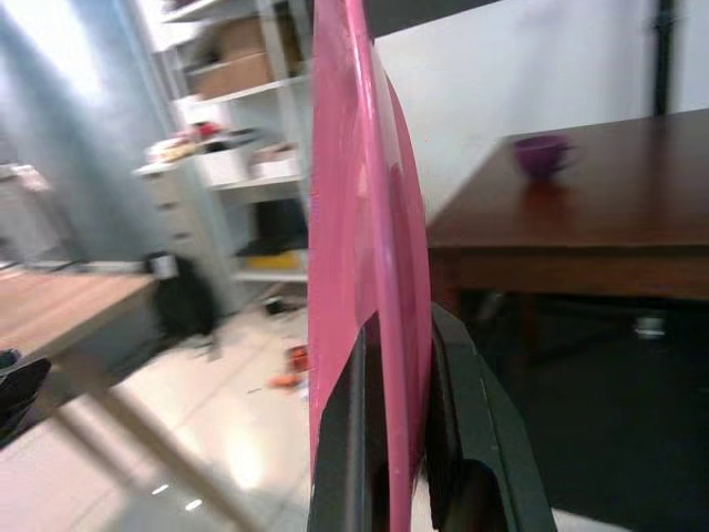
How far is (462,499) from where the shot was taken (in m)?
0.066

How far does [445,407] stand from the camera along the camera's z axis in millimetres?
71

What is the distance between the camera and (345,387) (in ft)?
0.246

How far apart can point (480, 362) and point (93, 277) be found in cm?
86.5

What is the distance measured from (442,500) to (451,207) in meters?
0.680

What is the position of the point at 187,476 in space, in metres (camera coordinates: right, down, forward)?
(-0.284, 0.369, 0.763)

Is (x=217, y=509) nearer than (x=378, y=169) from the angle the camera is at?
No

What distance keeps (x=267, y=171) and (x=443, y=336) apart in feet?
5.043

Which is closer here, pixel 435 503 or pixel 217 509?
pixel 435 503

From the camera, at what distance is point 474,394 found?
73mm

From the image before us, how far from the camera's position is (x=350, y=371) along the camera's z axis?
3.05 inches

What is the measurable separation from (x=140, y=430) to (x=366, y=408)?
0.773m

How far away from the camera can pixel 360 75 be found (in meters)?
0.071

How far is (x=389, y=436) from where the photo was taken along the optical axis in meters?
0.066

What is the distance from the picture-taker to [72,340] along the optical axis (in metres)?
0.608

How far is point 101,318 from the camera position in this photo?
63.5 cm

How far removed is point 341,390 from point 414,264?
25mm

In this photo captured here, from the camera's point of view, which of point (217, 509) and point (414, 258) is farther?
point (217, 509)

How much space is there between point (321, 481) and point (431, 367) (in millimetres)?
28

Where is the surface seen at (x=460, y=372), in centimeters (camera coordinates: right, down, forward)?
(1.8, 1.9, 7.6)

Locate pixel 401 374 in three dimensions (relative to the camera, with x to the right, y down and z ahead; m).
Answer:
(0.007, 0.017, 0.066)
